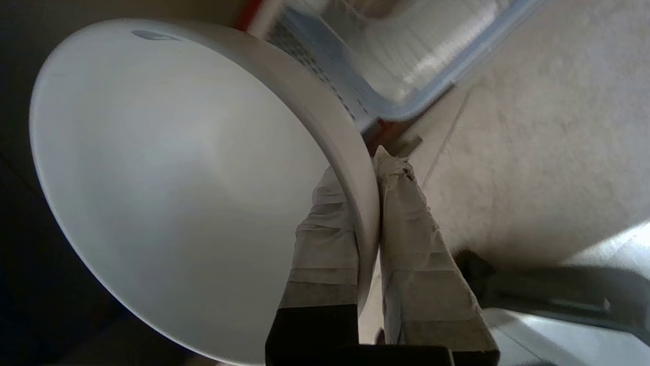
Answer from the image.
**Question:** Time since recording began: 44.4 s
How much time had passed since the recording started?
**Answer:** 44.4 seconds had passed since the recording began.

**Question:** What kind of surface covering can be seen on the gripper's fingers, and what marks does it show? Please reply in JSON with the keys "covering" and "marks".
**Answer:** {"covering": "pale tape-like wrapping", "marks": "creases and overlapping bands"}

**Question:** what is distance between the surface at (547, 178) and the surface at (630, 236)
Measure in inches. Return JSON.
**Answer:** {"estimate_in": 6.0}

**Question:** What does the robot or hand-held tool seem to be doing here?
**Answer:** Gripping a white bowl by its rim

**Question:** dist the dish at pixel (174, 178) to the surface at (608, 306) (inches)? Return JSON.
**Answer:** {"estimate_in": 20.0}

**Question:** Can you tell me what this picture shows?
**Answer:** A two-fingered gripper with wrapped fingers is at the rim of a large white bowl, with a clear plastic container and a pale surface in the background.

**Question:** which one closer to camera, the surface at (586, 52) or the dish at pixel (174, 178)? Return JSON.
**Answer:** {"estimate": "dish at pixel (174, 178)"}

